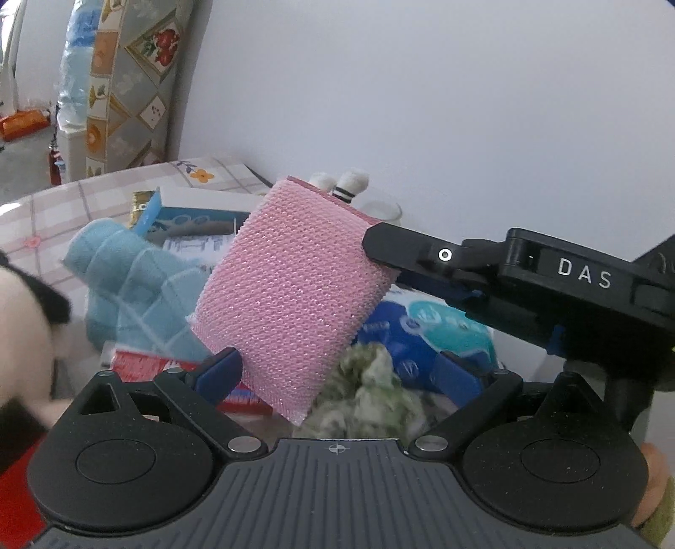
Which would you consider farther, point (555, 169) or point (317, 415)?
point (555, 169)

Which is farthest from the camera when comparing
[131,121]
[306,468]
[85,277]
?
[131,121]

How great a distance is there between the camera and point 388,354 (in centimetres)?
21.1

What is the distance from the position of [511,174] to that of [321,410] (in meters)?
0.264

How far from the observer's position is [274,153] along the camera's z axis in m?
0.439

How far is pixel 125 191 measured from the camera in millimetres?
314

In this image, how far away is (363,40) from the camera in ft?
0.976

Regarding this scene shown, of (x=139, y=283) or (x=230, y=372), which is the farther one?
(x=139, y=283)

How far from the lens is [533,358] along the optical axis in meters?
0.290

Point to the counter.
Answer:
(63, 202)

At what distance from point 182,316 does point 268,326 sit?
8.1cm

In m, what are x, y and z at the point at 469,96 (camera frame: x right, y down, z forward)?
(0.129, -0.180, 0.257)

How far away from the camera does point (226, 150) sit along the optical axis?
50.8 cm

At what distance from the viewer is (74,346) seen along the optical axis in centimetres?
16.9

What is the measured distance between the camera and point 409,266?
128mm

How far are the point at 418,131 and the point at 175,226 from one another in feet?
0.836

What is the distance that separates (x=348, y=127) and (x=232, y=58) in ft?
0.957

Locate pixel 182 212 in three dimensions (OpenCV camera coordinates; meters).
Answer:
(-0.116, -0.050, 0.213)
